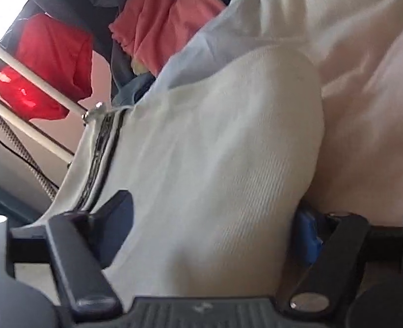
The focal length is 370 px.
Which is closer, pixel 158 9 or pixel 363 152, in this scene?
pixel 363 152

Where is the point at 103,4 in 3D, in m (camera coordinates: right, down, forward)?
(-0.332, -0.527, 1.111)

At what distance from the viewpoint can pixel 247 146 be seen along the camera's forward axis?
130mm

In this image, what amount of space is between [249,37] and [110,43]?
3.143 ft

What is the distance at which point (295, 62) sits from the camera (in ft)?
0.46

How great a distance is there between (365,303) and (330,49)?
0.540 ft

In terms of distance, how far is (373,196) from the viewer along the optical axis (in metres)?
0.13

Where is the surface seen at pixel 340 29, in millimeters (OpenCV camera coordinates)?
(81, -76, 190)

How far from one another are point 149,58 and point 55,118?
357 millimetres

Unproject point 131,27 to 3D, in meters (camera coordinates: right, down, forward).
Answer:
(-0.208, -0.395, 1.006)

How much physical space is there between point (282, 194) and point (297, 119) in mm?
31

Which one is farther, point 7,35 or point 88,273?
point 7,35

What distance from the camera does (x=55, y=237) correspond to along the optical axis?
0.270ft

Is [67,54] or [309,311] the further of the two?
[67,54]

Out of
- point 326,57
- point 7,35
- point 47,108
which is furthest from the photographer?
point 47,108

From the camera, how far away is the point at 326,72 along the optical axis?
0.18 metres

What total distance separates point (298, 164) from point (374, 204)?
35mm

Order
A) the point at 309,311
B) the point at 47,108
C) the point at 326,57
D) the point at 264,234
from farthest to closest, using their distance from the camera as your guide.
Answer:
the point at 47,108, the point at 326,57, the point at 264,234, the point at 309,311

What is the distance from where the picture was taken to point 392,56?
15.2 cm

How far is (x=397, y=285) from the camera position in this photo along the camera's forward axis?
6.0 cm

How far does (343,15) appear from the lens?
19.3 centimetres

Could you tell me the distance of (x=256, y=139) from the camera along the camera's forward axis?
12.8 cm

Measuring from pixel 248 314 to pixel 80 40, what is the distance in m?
0.99
